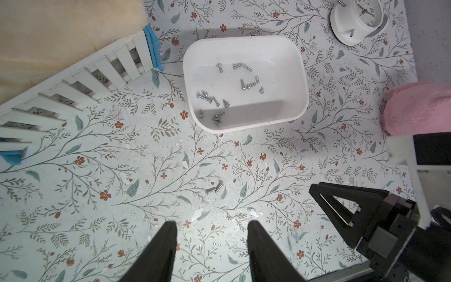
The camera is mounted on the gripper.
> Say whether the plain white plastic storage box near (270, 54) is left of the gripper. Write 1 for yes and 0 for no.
0
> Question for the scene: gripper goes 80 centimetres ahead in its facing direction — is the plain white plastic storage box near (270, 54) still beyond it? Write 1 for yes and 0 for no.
0
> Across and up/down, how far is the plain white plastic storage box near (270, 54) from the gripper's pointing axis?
right 12.2 centimetres and up 8.9 centimetres
